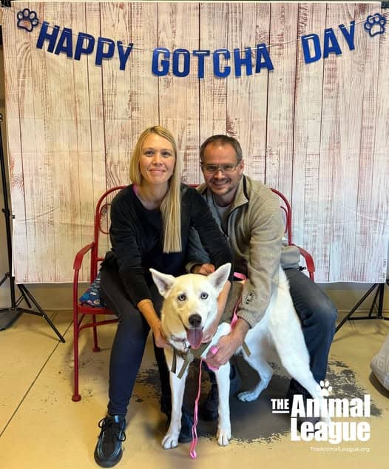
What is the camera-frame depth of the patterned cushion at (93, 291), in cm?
211.1
